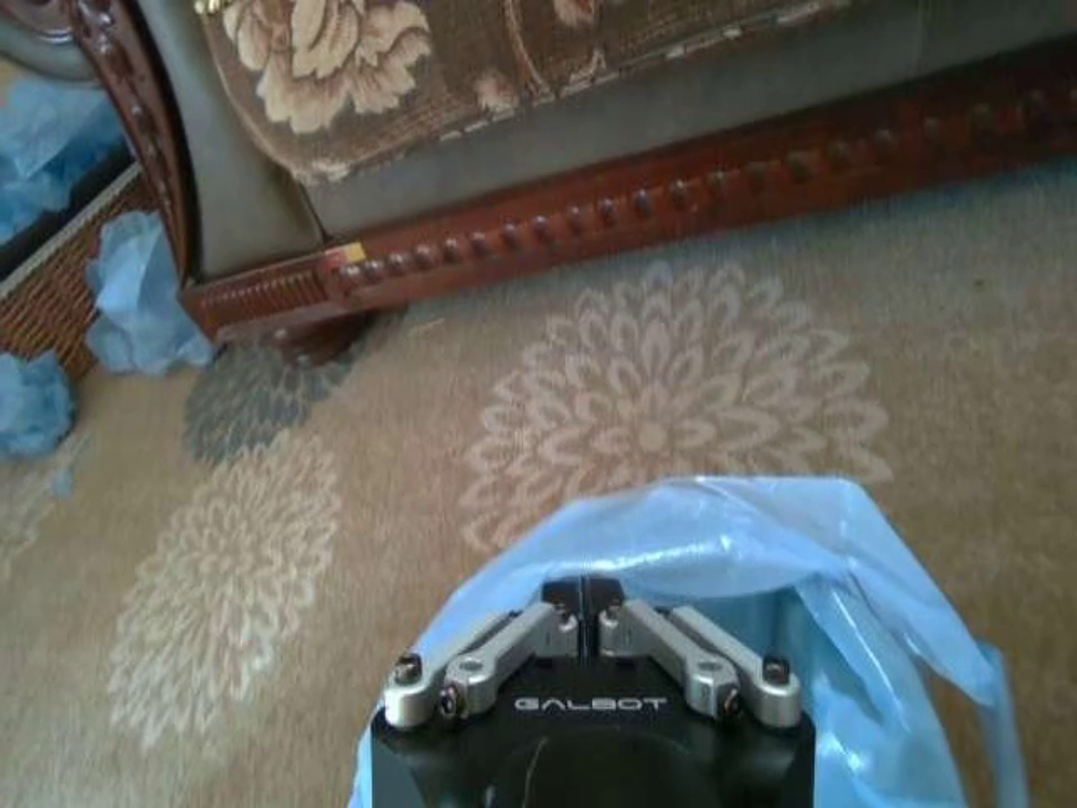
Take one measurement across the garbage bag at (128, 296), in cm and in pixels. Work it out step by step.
Real size ≈ 27.7 cm
Edges: (102, 230), (160, 372)
Size in the image = √((160 - 102)² + (372 - 230)²) = 153 px
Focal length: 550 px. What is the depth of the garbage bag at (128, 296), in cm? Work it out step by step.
Distance from the camera = focal length × real size / size in the image = 550 × 27.7 / 153 = 99.6 cm
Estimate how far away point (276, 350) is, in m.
0.944
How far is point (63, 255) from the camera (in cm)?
106.2
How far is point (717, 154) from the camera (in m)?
0.566
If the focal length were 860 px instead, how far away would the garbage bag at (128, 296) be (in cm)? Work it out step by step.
Distance from the camera = focal length × real size / size in the image = 860 × 27.7 / 153 = 155.7 cm
